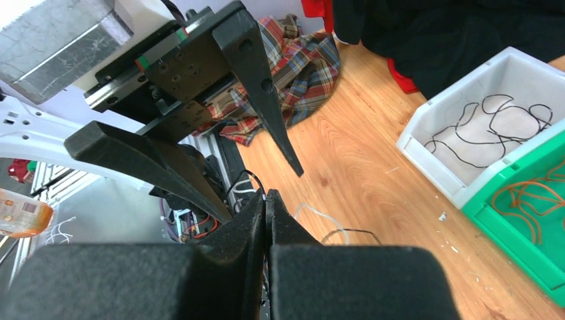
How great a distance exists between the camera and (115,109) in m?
0.17

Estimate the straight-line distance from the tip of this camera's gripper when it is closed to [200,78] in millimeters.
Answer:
81

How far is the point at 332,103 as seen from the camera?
0.54 m

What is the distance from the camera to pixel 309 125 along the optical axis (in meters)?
0.54

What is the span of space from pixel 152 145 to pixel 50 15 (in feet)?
0.33

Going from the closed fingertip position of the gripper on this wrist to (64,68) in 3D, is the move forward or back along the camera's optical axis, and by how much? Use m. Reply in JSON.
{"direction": "back", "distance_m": 0.052}

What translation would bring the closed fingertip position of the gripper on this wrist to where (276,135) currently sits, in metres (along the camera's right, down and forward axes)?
(0.004, -0.035, 0.044)

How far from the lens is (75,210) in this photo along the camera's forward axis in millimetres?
697

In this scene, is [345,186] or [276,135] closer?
[276,135]

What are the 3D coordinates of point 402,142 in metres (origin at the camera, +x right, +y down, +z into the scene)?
(0.173, -0.023, 0.402)

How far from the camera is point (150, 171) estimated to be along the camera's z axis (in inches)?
6.79

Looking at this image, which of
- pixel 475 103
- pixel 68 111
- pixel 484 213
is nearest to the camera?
pixel 484 213

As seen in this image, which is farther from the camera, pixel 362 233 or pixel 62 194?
pixel 62 194

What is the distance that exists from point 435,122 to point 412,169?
2.88 inches

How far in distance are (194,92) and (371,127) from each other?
365 mm

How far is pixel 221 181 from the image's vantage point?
555 millimetres

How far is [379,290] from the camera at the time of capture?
3.0 centimetres

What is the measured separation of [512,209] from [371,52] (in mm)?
361

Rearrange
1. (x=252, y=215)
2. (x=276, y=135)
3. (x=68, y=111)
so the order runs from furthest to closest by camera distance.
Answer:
(x=68, y=111) > (x=276, y=135) > (x=252, y=215)

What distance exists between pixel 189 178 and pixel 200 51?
0.286 feet

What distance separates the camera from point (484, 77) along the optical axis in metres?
0.37

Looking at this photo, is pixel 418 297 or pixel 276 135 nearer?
pixel 418 297

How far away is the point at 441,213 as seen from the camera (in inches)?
14.81

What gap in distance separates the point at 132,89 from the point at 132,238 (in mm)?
516

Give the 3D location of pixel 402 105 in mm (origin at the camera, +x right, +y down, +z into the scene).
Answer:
(205, -89, 477)

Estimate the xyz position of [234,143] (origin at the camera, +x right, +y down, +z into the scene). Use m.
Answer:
(-0.094, -0.031, 0.593)

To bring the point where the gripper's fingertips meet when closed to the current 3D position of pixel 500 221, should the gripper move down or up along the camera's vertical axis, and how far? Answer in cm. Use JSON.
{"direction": "down", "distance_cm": 4.8}
